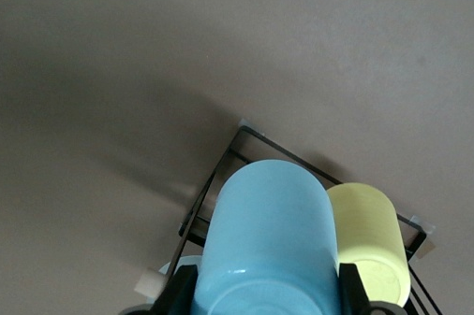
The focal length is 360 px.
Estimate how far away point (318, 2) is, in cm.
32.5
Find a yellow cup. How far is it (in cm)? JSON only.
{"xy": [368, 233], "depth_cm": 23.8}
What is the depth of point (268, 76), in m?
0.34
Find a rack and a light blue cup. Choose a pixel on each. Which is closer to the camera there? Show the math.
Rack: at (249, 146), depth ≈ 35.7 cm
Light blue cup: at (266, 303), depth ≈ 12.7 cm
Compare the depths: 12.7 < 35.7
Answer: light blue cup
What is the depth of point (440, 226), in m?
0.40
